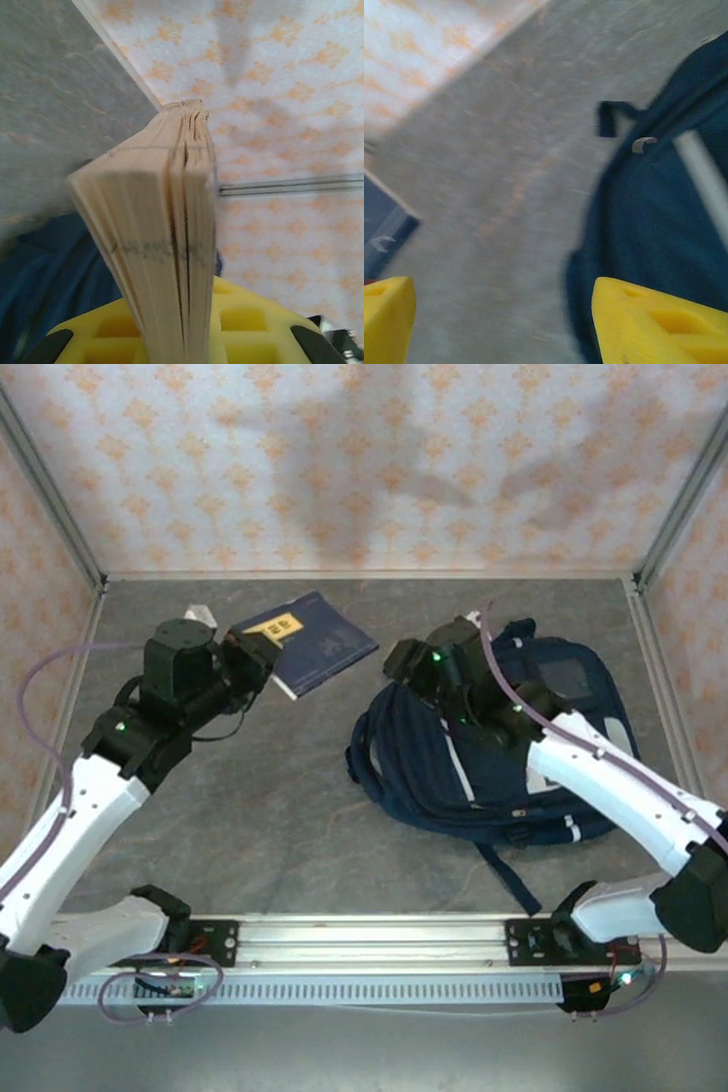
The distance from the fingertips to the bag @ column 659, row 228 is 0.13 meters.
